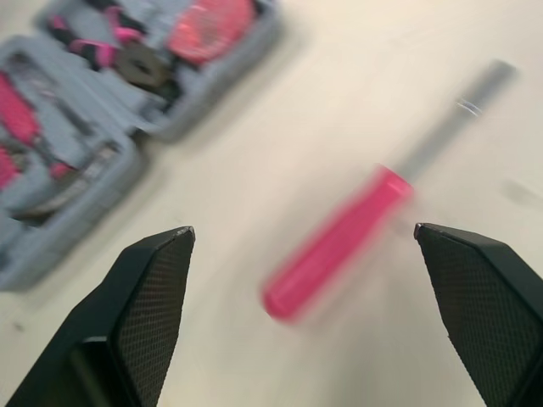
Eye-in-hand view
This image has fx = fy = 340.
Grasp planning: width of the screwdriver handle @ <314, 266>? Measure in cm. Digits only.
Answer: 1.8
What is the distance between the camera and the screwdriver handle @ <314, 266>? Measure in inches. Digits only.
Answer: 5.8
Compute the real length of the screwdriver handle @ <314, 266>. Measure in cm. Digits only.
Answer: 8.5
